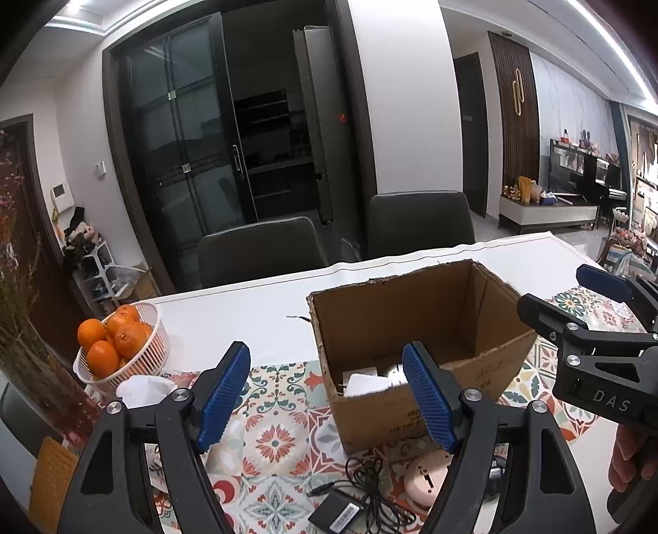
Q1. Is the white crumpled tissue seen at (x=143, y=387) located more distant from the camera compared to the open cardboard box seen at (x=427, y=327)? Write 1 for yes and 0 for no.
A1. 0

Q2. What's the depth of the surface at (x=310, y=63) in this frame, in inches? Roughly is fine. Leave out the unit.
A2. 43

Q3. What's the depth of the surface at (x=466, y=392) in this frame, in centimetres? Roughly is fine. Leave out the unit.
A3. 7

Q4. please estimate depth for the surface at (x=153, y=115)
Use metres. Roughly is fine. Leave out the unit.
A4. 1.03

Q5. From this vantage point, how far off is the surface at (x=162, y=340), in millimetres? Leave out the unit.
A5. 429

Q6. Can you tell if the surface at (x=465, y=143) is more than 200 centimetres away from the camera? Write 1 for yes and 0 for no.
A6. 1

